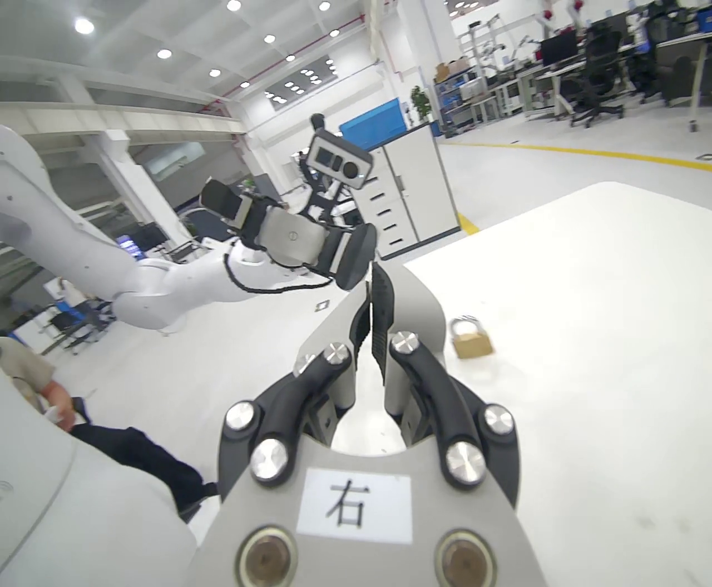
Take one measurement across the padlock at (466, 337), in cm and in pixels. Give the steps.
Real size ~ 4.1 cm
Opposite edges: (452, 342), (486, 331)
Size in the image = sqrt((486 - 452)**2 + (342 - 331)**2) = 36 px
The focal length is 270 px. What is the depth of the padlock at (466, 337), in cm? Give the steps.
Distance from the camera = focal length * real size / size in the image = 270 * 4.1 / 36 = 30.8 cm
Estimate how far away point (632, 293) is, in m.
0.289
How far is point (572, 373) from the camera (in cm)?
25.3
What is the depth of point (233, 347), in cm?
237.6
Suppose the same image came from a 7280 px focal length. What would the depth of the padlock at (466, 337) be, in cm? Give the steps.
Distance from the camera = focal length * real size / size in the image = 7280 * 4.1 / 36 = 829.1 cm
